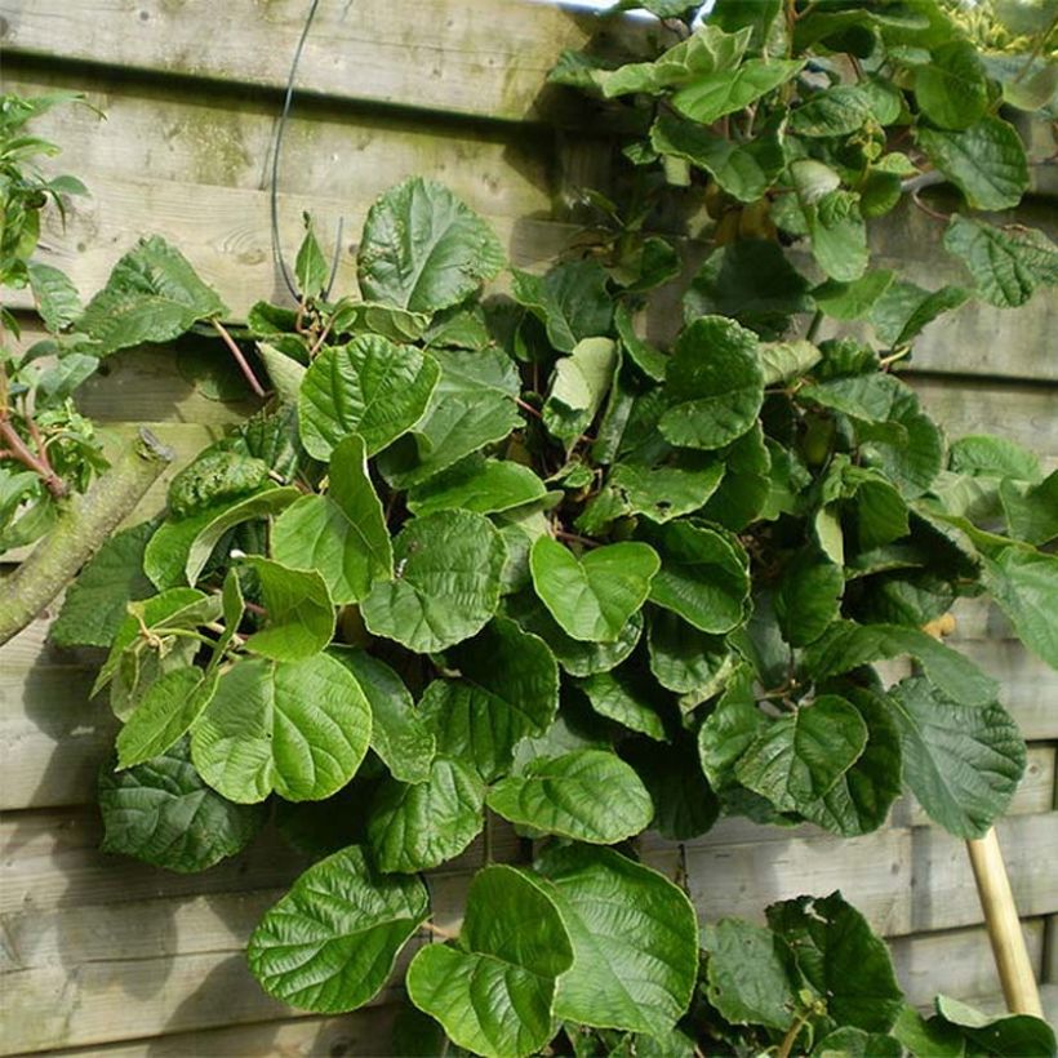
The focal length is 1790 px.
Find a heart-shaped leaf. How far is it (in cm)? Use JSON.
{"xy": [592, 586], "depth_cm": 144.9}
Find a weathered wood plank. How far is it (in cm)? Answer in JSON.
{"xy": [232, 234], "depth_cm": 156.1}
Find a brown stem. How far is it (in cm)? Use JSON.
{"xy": [239, 359], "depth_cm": 150.6}
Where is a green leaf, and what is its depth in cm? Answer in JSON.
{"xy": [897, 644], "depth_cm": 150.4}
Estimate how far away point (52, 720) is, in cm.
151.9
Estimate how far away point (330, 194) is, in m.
1.607
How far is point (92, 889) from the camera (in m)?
1.541
